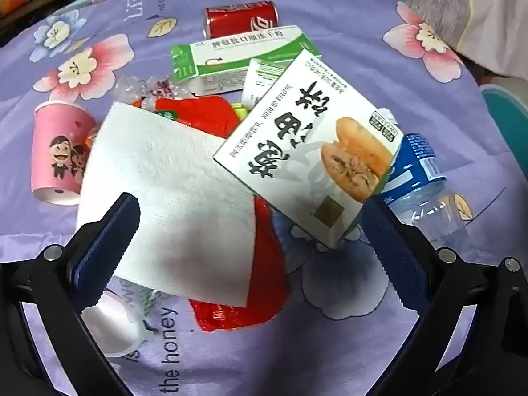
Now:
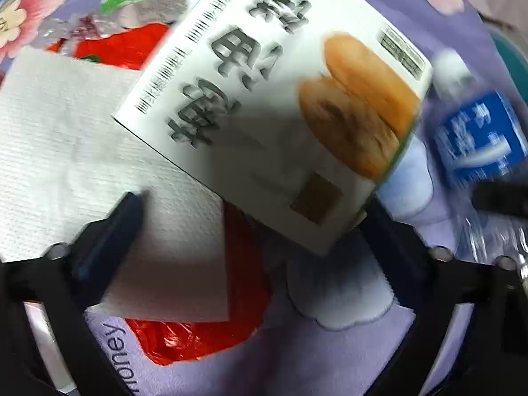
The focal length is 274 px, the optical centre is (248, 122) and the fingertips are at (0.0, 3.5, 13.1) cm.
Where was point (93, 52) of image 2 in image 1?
[169, 109]
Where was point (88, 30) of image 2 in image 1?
[165, 92]
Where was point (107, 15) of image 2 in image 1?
[179, 82]
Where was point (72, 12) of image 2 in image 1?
[149, 75]
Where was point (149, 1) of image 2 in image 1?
[212, 76]
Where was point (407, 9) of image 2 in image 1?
[409, 81]
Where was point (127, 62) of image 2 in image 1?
[198, 121]
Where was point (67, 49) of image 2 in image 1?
[147, 104]
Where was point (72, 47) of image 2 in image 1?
[151, 103]
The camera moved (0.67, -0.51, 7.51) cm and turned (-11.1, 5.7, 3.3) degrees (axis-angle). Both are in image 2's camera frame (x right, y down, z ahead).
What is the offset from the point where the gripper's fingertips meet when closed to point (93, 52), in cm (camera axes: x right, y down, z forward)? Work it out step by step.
Match in image 1: (169, 109)
Lens distortion: too large to triangulate
Depth by eye ~ 14.3 cm
Right of the camera ~ -9.3 cm
Down from the camera ~ -4.2 cm
From the fingertips = (right, down, depth) - fingertips = (-9.3, -4.2, 14.3) - (0.0, 3.5, 13.1) = (-9.3, -7.7, 1.2) cm
Would closing now pinch that exact spot? no
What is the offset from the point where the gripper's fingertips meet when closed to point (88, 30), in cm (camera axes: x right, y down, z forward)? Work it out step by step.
Match in image 1: (165, 92)
Lens distortion: too large to triangulate
Depth by eye ~ 16.5 cm
Right of the camera ~ -11.4 cm
Down from the camera ~ -6.6 cm
From the fingertips = (right, down, depth) - fingertips = (-11.4, -6.6, 16.5) - (0.0, 3.5, 13.1) = (-11.4, -10.1, 3.4) cm
Would closing now pinch that exact spot? no
